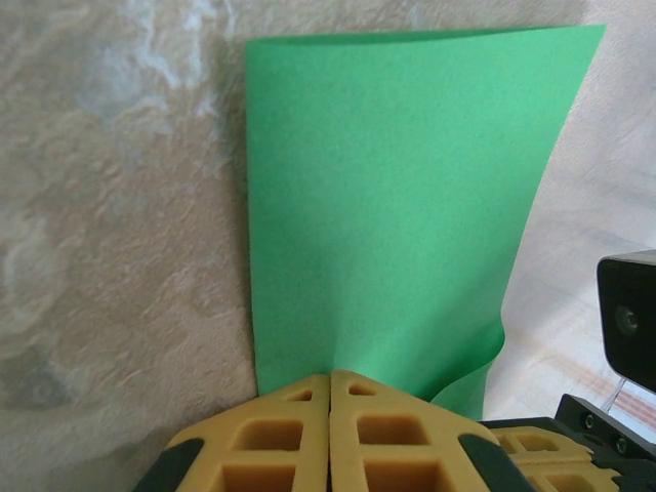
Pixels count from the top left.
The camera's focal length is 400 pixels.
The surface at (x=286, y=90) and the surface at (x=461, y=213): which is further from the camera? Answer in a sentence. The surface at (x=461, y=213) is further.
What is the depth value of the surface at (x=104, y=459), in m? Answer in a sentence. I'd say 0.063m.
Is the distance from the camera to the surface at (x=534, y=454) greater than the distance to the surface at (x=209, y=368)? Yep
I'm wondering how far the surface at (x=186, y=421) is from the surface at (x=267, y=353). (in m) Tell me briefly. About 0.018m.
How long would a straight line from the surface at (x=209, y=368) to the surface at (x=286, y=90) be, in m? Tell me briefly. Roughly 0.047m in a straight line.
